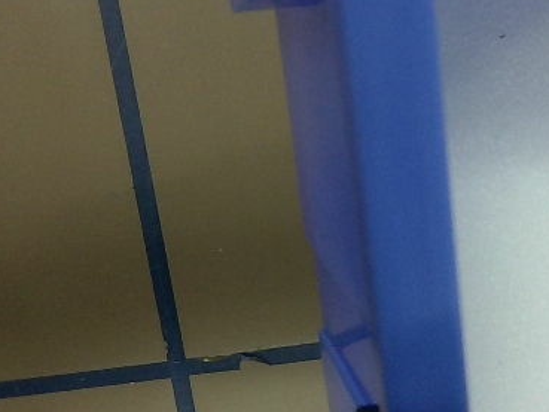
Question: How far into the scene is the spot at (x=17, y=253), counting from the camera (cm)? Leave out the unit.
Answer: 39.2

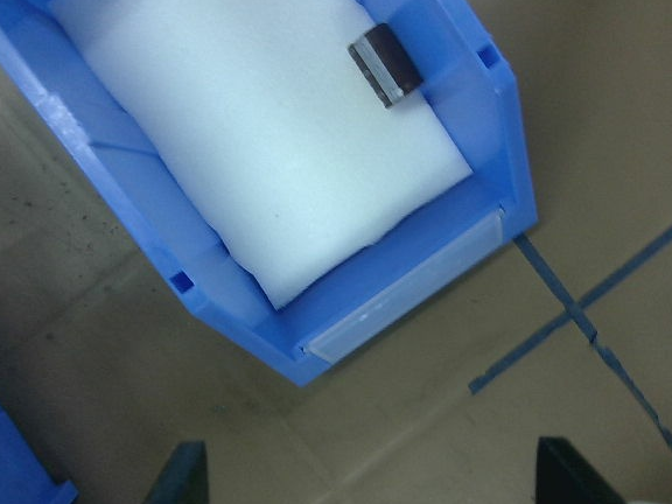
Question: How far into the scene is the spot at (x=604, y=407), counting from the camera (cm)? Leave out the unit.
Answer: 43.9

